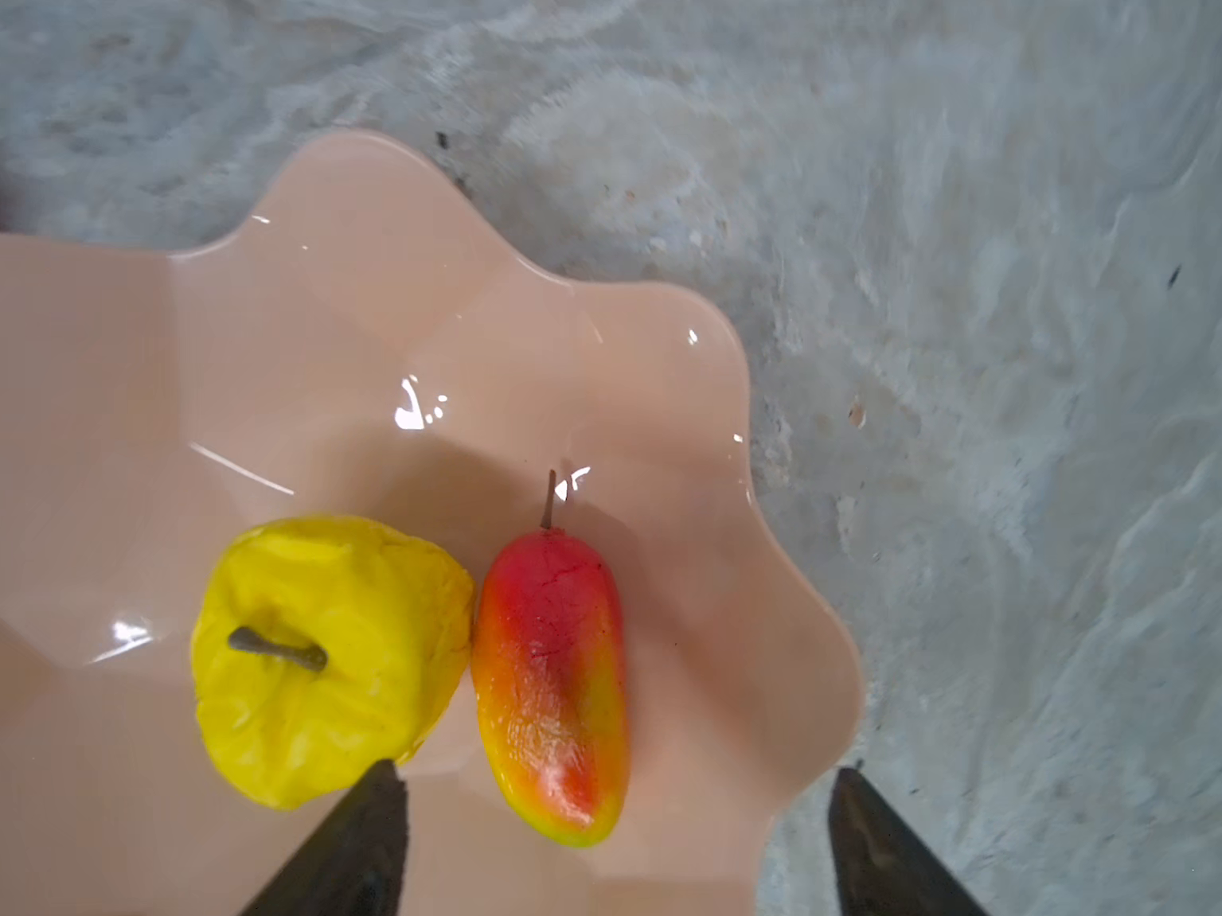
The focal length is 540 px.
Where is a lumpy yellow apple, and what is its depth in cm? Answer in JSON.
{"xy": [329, 658], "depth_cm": 12.9}
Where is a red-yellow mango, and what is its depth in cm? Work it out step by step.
Position in the image: (552, 684)
Edges: (470, 664), (625, 656)
Size in pixels = sqrt((625 - 470)^2 + (664 - 656)^2) = 155 px
Physical size: about 4.4 cm
Distance from the camera = focal length * physical size / size in pixels = 540 * 4.4 / 155 = 15.3 cm
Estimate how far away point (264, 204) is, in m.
0.14
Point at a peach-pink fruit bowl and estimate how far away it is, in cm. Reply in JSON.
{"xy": [313, 328], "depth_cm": 16.7}
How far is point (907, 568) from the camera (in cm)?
21.2
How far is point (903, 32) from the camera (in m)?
0.23
